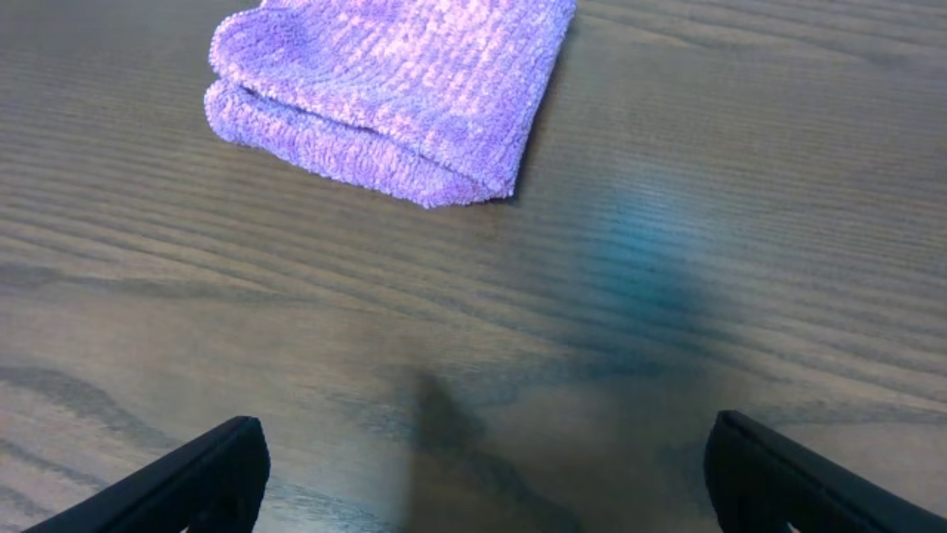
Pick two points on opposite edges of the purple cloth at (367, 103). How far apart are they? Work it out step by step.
Physical size ≈ 15.1 cm
Edges: (206, 103), (537, 103)
Apparent size = 537 - 206 = 331 px
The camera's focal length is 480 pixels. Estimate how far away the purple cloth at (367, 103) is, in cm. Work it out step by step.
Distance = focal length × physical size / apparent size = 480 × 15.1 / 331 = 21.9 cm
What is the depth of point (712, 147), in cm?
22.6
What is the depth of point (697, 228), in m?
0.205
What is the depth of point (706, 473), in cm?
9.1
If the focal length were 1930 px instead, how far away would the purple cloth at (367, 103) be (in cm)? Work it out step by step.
Distance = focal length × physical size / apparent size = 1930 × 15.1 / 331 = 88.0 cm
